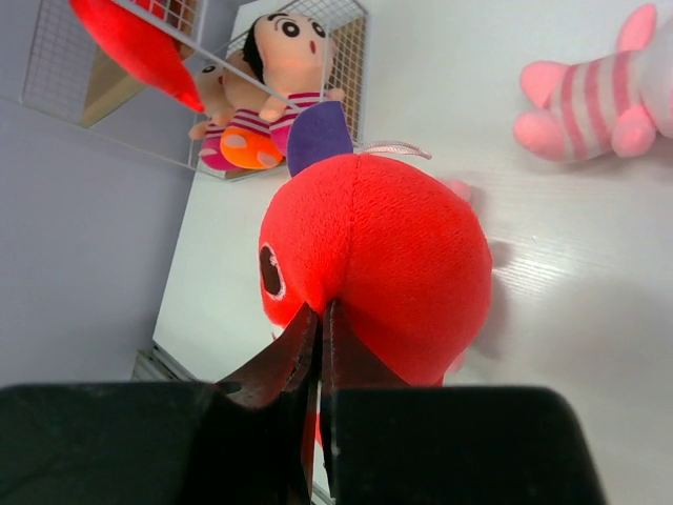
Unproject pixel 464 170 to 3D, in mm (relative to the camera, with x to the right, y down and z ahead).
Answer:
(135, -91, 446)

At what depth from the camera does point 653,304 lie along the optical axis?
1.056 ft

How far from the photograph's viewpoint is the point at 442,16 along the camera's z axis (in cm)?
49.6

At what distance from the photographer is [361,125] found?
550mm

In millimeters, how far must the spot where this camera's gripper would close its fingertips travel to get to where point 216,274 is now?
617

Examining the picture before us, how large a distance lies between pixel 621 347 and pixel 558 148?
0.168 metres

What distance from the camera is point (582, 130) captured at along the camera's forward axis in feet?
1.049

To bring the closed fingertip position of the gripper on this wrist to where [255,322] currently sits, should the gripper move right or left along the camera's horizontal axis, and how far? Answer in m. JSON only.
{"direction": "left", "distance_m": 0.123}

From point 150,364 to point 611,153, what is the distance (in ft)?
2.731

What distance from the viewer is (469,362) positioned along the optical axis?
0.411m

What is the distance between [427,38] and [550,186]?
0.823 ft

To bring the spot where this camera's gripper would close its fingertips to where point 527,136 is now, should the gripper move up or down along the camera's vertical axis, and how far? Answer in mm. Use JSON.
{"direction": "up", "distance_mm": 116}

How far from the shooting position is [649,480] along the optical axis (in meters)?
0.308

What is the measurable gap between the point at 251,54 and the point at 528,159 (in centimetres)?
34.1

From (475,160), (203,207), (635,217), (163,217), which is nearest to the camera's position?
(635,217)

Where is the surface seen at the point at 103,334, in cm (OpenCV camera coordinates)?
(-46.3, 15.4, 81.1)

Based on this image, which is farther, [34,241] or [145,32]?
[34,241]

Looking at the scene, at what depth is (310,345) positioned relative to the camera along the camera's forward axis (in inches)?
3.94

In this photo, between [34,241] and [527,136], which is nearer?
[527,136]

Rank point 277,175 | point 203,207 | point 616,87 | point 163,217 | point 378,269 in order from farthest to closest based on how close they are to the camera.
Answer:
point 163,217
point 203,207
point 277,175
point 616,87
point 378,269

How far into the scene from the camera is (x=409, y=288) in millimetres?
140

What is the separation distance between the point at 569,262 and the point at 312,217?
0.309 m

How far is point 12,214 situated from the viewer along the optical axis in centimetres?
66.6

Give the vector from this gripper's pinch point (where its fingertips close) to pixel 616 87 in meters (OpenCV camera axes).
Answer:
(0.211, -0.143, 0.155)

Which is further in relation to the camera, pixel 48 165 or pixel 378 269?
pixel 48 165

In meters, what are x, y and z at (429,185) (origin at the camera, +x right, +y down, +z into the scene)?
(0.033, -0.026, 0.152)

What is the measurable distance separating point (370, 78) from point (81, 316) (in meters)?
0.671
